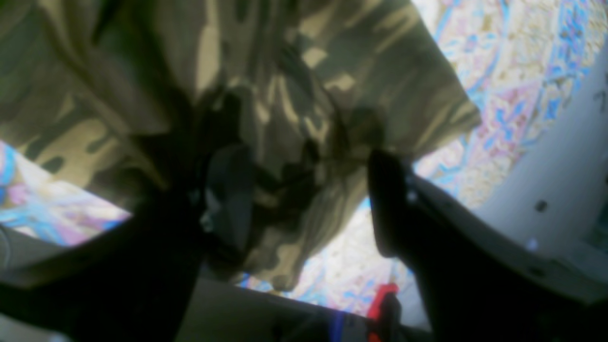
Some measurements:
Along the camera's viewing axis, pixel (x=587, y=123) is 15.7 in out.
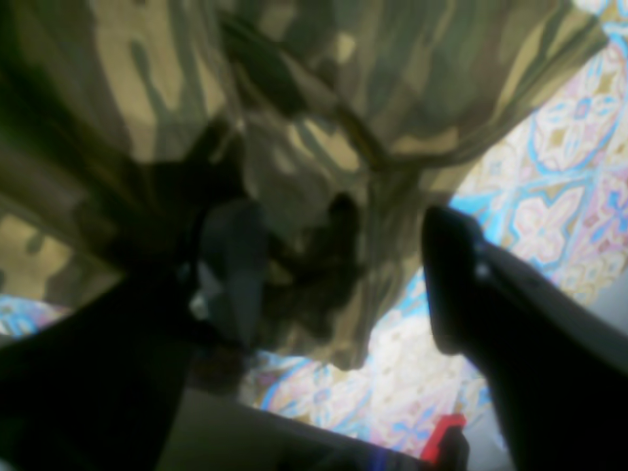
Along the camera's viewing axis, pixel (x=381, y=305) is 8.2 in out.
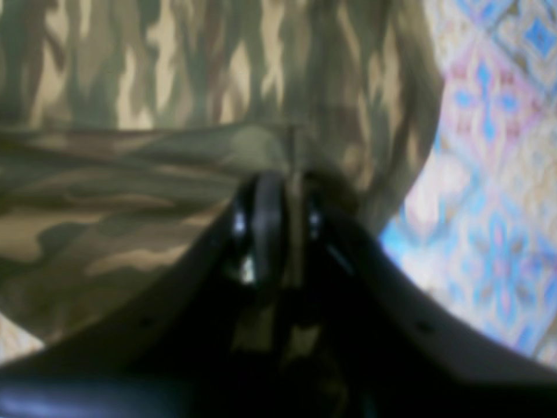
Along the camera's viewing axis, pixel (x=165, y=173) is 7.9 in out.
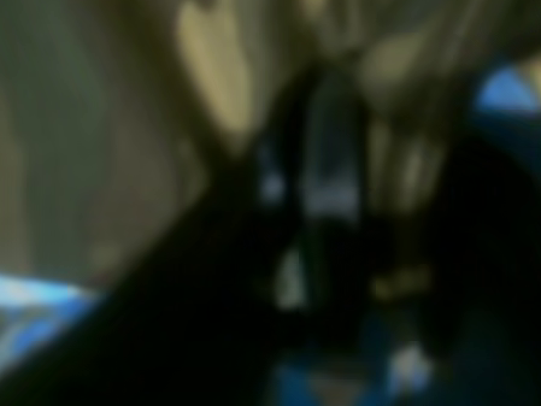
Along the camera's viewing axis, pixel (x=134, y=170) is 4.5 in out.
